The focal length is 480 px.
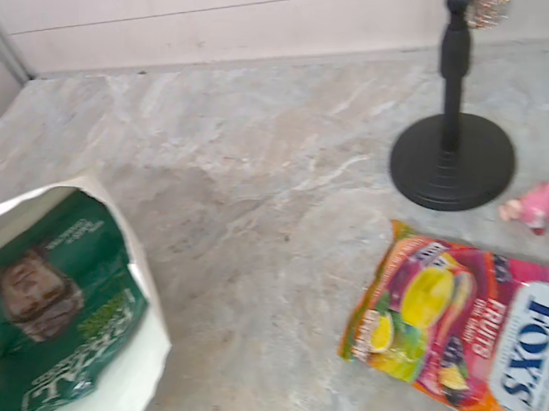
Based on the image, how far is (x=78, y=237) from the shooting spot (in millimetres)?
489

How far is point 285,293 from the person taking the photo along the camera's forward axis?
0.46m

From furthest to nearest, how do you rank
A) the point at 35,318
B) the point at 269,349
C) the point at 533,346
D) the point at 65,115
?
the point at 65,115 → the point at 35,318 → the point at 269,349 → the point at 533,346

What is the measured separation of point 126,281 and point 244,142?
22.1 cm

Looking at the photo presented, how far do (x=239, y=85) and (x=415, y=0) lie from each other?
24.2cm

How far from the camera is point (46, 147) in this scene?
690mm

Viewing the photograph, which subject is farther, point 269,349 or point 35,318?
point 35,318

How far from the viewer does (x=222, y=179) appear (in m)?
0.57

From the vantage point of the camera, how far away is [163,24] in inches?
28.91

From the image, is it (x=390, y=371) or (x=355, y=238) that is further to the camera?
(x=355, y=238)

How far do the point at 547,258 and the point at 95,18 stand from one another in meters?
0.70

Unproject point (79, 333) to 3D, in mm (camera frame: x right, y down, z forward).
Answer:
(-190, 115, 439)

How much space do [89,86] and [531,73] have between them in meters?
0.63

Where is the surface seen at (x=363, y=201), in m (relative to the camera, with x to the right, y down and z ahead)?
(0.085, -0.003, 0.503)

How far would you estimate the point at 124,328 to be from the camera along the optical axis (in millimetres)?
395

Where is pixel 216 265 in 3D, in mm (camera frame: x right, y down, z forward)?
(-65, 60, 496)

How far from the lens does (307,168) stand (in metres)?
0.55

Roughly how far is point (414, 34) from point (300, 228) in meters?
0.31

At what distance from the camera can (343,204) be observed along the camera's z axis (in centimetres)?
50.7

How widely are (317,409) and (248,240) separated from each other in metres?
0.17

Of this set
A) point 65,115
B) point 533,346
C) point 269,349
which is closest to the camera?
point 533,346

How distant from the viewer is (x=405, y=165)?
0.51 m

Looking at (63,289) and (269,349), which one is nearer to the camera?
(269,349)
